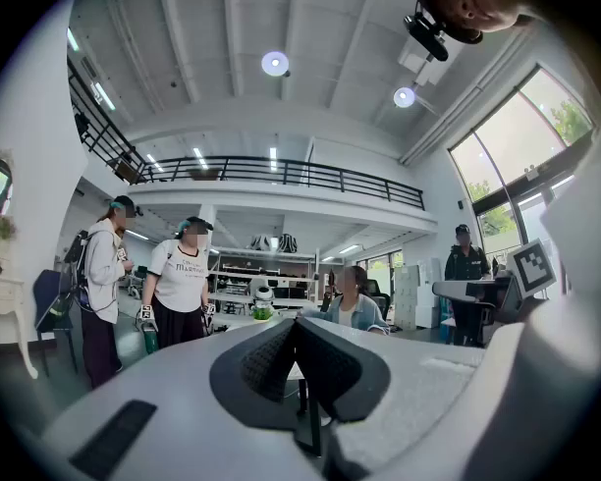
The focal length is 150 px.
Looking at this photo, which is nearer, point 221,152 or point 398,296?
point 398,296

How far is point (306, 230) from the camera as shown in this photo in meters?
4.06

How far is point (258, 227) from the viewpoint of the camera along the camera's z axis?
162.43 inches

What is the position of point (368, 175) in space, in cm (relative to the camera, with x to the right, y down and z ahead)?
(168.2, -160.7, 331.6)

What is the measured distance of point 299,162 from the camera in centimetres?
308.8

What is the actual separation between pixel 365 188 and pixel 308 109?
2997 millimetres

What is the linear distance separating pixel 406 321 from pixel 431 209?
10.266 ft

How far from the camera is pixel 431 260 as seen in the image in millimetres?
2952

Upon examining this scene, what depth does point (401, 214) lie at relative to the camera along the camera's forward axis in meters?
2.95

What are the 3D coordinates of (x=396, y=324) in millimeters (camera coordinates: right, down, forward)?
(2919, 2530, 3710)

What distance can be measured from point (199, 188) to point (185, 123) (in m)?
3.05

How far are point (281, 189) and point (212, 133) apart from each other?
15.607ft

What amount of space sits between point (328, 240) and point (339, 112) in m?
4.05

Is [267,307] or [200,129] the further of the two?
[200,129]

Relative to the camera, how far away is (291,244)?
2.60 metres

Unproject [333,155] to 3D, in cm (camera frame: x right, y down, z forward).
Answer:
(88.1, -225.2, 358.7)

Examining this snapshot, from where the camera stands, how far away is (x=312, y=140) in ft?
12.10

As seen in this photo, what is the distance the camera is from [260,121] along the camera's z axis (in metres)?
3.36

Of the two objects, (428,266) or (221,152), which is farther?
(221,152)

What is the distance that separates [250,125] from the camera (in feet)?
10.82

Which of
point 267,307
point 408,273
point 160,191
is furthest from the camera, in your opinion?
point 408,273

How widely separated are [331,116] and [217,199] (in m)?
4.03

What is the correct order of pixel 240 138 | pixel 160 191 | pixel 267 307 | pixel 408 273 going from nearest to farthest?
1. pixel 267 307
2. pixel 160 191
3. pixel 408 273
4. pixel 240 138
